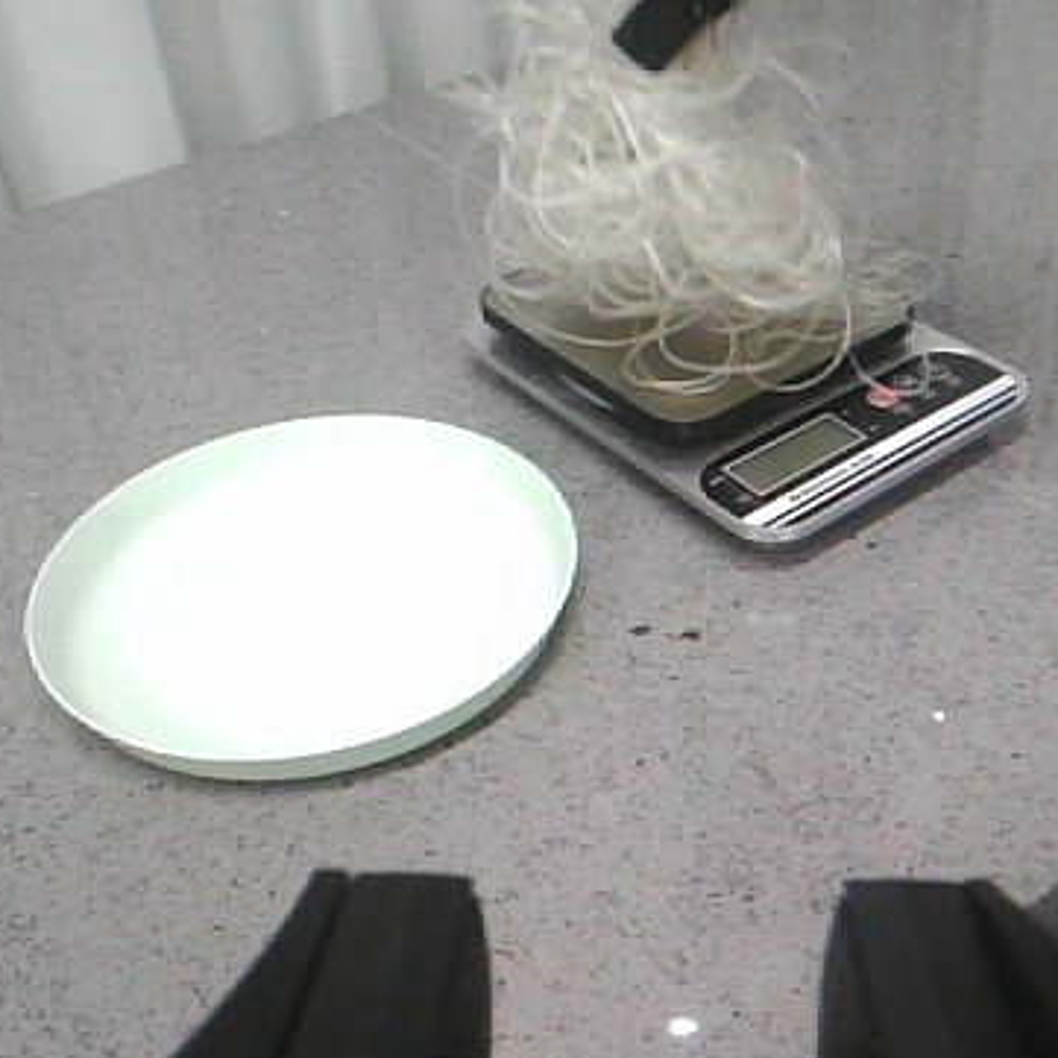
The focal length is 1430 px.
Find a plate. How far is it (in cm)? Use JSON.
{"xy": [303, 599], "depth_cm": 50.1}
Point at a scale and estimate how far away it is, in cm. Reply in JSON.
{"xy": [781, 467], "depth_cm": 52.0}
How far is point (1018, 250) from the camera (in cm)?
68.7
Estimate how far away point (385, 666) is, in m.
0.47
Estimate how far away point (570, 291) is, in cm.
57.2
